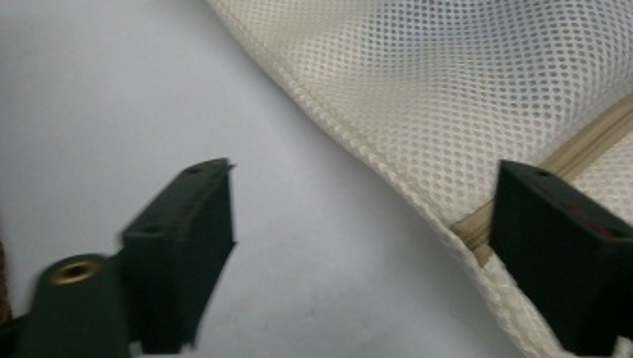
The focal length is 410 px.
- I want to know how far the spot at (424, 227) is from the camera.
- 17.0 cm
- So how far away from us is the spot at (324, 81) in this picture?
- 22.6 cm
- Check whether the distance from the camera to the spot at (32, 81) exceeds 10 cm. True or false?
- True
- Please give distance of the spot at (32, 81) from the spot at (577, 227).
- 27.8 cm
